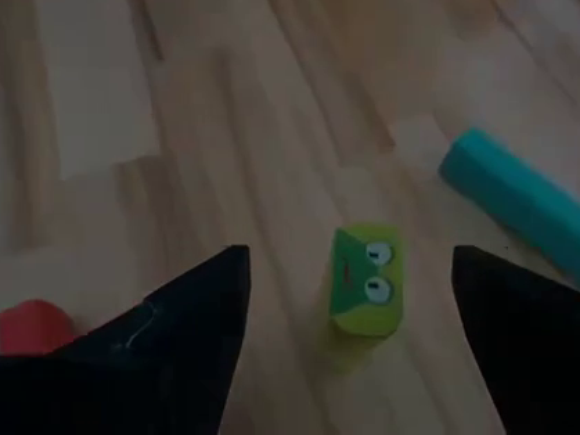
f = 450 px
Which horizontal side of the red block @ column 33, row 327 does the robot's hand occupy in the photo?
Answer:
Right.
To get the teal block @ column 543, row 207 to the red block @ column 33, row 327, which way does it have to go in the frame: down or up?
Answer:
Down.
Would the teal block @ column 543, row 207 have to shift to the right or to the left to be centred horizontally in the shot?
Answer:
Left.
